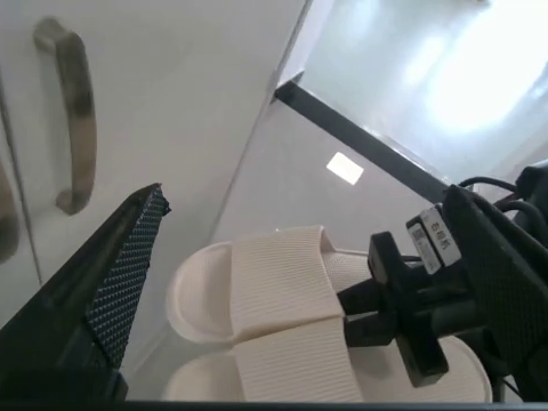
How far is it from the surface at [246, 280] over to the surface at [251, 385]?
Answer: around 74 mm
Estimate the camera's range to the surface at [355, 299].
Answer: around 286 mm
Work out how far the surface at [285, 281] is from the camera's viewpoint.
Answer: around 276 mm
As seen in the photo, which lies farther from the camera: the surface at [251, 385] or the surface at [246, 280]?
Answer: the surface at [246, 280]
